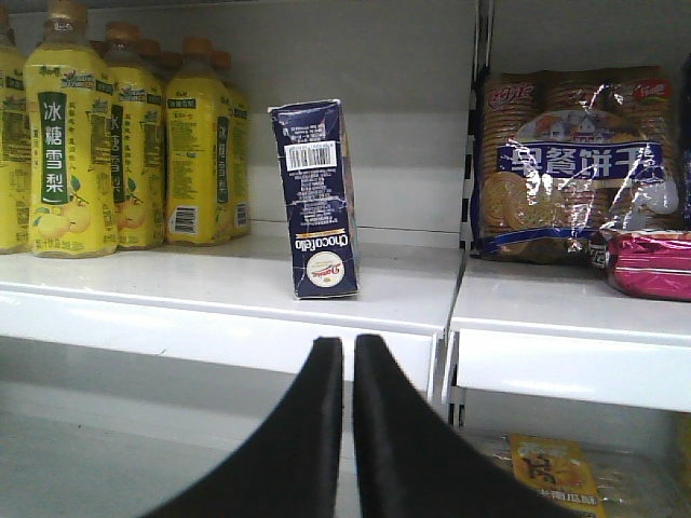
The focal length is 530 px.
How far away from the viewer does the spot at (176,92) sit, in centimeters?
54.3
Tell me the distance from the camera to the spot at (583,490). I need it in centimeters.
50.0
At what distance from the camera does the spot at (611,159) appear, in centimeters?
48.1
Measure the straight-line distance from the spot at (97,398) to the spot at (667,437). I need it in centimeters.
71.6
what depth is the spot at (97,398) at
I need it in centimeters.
76.0
